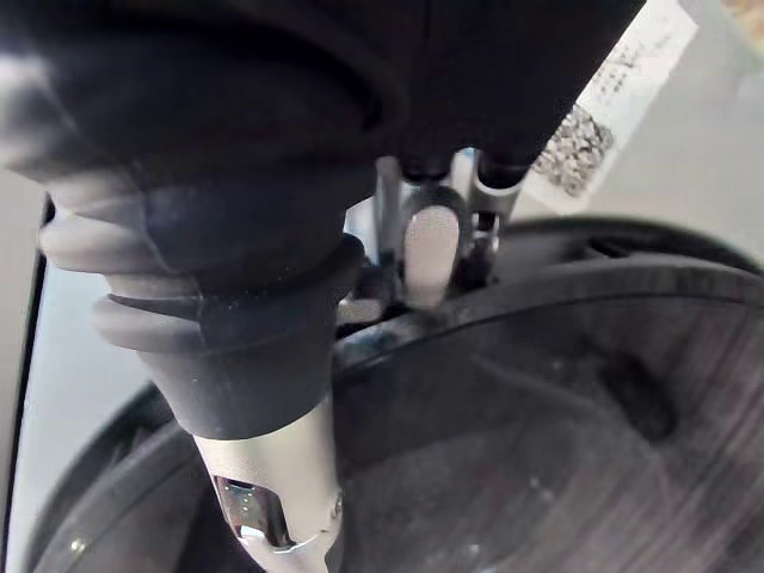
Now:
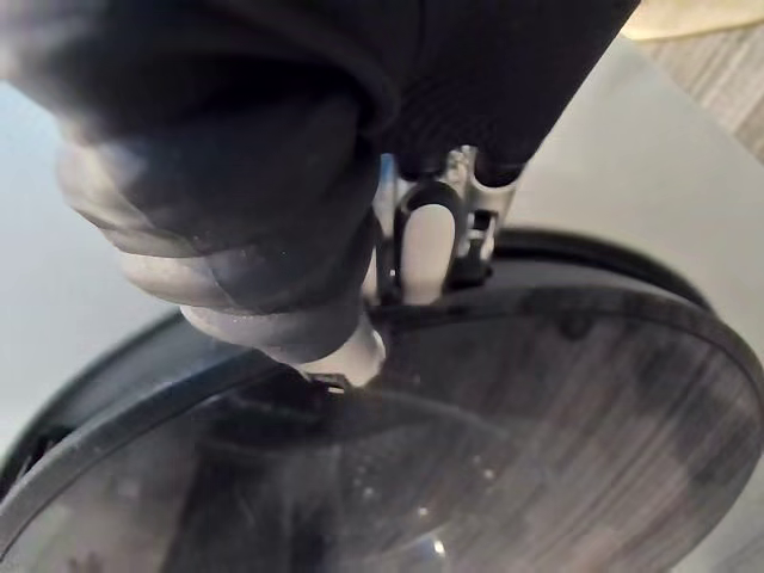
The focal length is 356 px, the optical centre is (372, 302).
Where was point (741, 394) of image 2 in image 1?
out of view
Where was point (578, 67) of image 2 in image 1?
on the gripper
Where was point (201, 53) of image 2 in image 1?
on the gripper
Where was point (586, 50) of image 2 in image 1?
on the gripper
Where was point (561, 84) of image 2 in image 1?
on the gripper
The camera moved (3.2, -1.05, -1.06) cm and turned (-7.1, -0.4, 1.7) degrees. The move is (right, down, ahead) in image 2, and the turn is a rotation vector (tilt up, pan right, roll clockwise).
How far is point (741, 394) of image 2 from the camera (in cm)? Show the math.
In image 1: out of view, so can't triangulate
Depth ~ 18.9 cm
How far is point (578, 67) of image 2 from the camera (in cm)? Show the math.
In image 1: it moves with the camera, so can't triangulate
Depth ~ 5.8 cm
